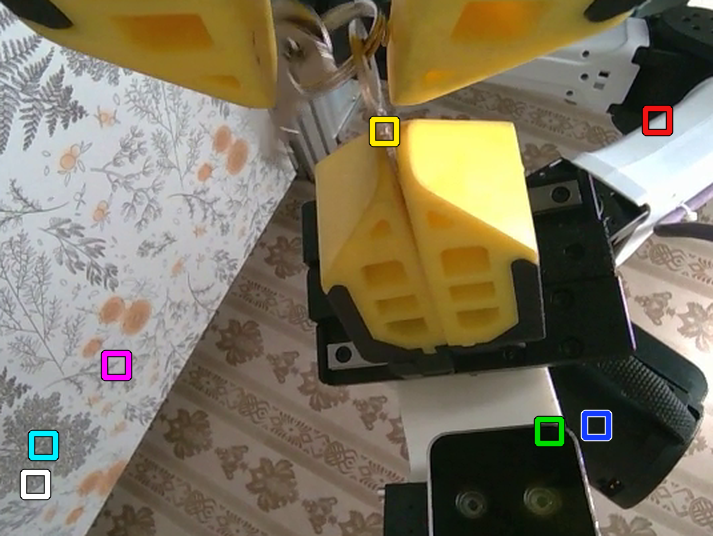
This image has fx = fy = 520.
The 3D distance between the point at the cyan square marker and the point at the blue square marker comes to 47cm.
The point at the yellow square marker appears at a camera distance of 10cm.
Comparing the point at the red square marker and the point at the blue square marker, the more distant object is the point at the red square marker.
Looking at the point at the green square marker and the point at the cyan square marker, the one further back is the point at the cyan square marker.
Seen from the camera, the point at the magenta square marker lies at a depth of 52cm.
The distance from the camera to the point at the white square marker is 47cm.
